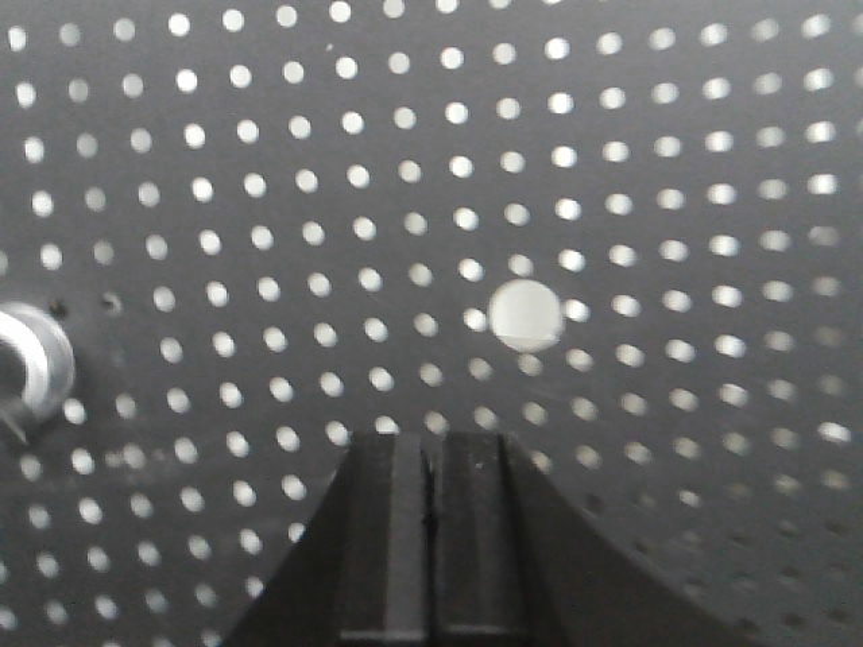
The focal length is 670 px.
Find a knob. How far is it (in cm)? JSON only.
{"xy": [27, 371], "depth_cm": 18.1}
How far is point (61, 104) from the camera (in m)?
0.188
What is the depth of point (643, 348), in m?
0.189
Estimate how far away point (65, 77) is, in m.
0.193
